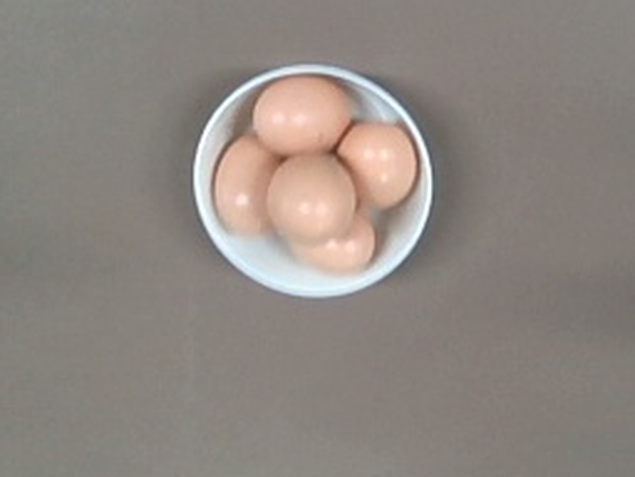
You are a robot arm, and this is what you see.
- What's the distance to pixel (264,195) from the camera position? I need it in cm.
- The camera is separated from pixel (264,195) by 49 cm.
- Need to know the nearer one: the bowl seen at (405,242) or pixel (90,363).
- The bowl seen at (405,242) and pixel (90,363) differ in depth, and the closer of them is the bowl seen at (405,242).
